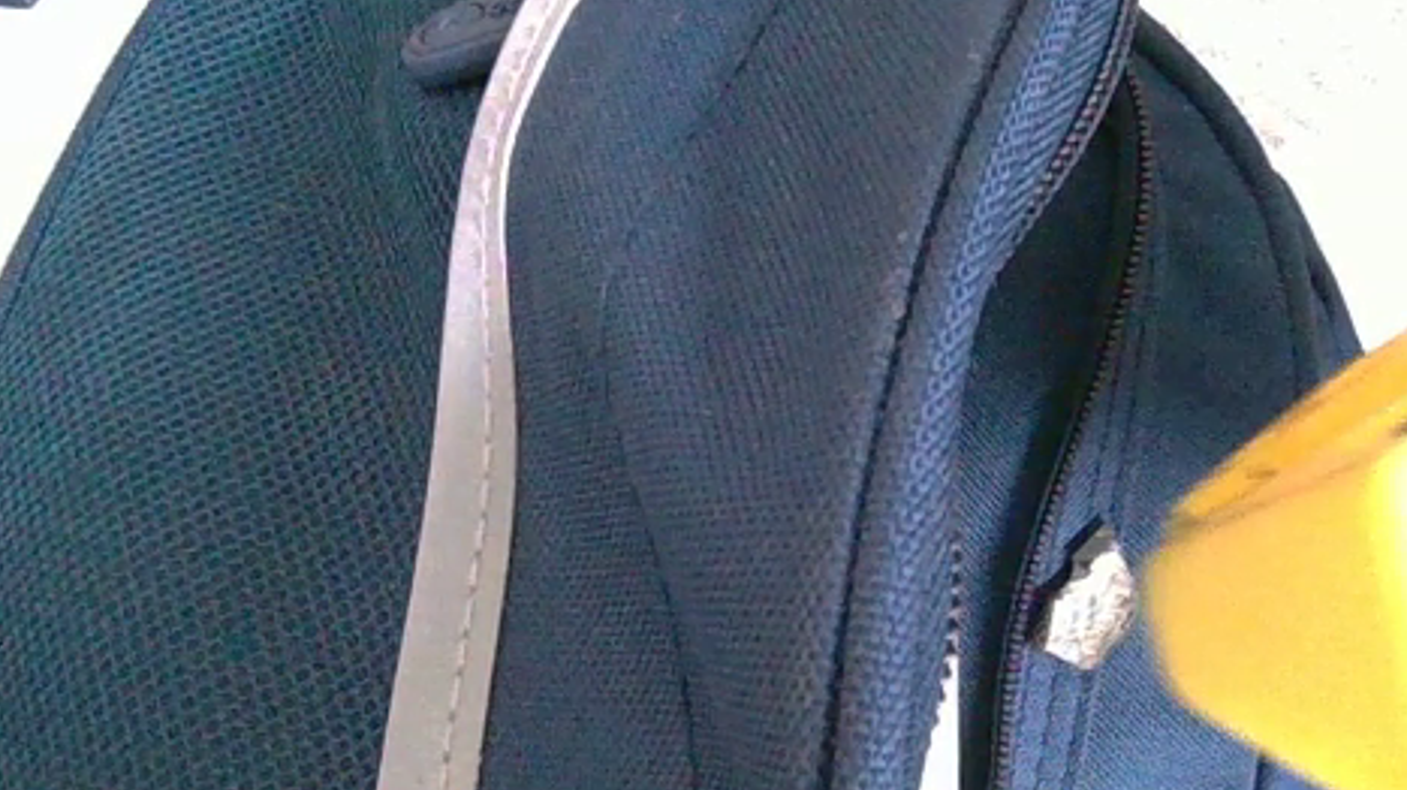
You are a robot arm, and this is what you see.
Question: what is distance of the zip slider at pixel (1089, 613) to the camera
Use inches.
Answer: The camera is 6.7 inches from the zip slider at pixel (1089, 613).

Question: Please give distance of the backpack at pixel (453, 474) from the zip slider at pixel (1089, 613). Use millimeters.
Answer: I'd say 90 millimeters.

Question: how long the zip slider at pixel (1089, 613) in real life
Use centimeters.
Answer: Probably 1.8 centimeters.

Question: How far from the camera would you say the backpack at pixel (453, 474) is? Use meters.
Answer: I'd estimate 0.137 meters.

